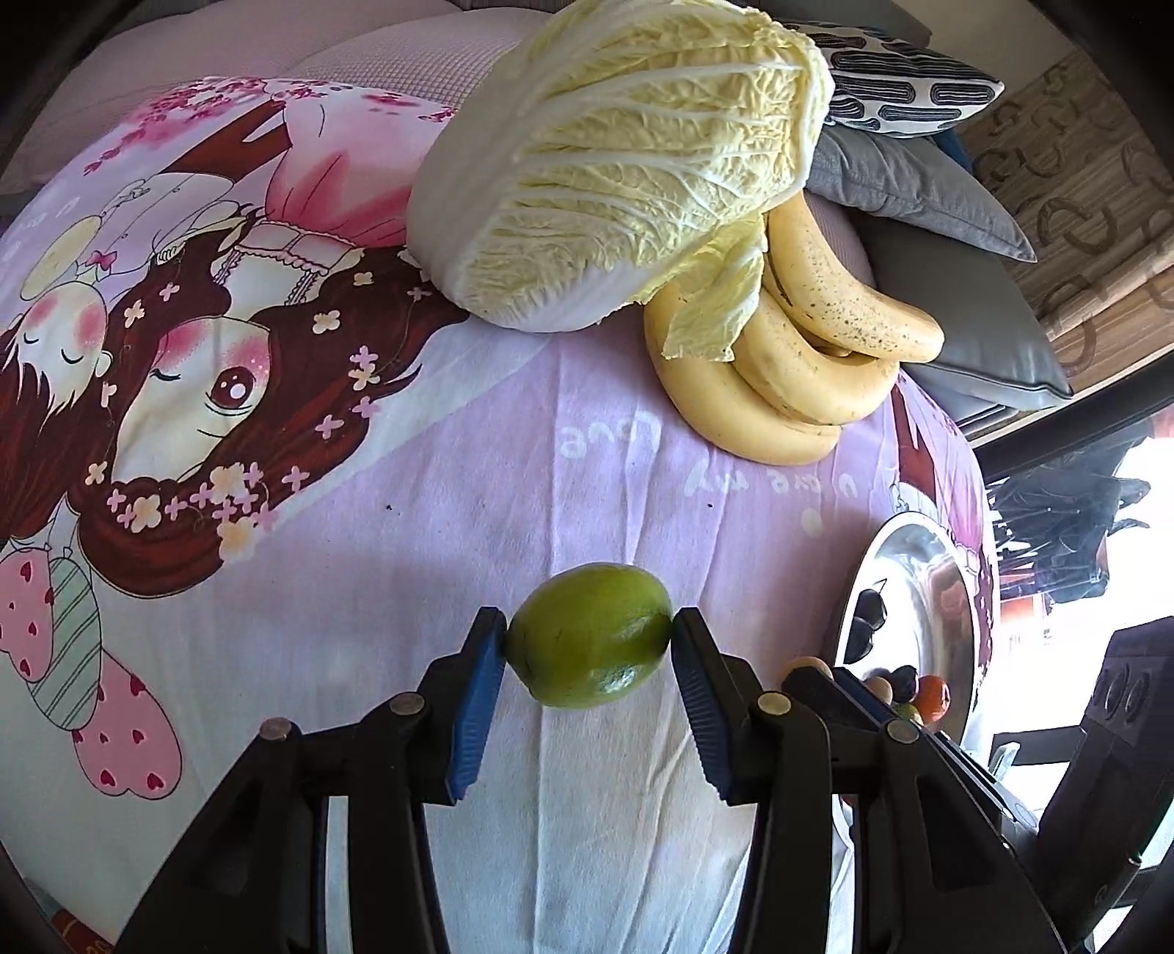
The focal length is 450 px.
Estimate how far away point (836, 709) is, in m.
0.123
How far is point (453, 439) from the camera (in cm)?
17.2
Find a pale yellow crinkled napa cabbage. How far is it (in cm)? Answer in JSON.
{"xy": [593, 170], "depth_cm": 9.8}
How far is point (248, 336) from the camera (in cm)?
14.3
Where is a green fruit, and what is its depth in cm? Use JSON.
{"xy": [593, 630], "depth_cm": 10.6}
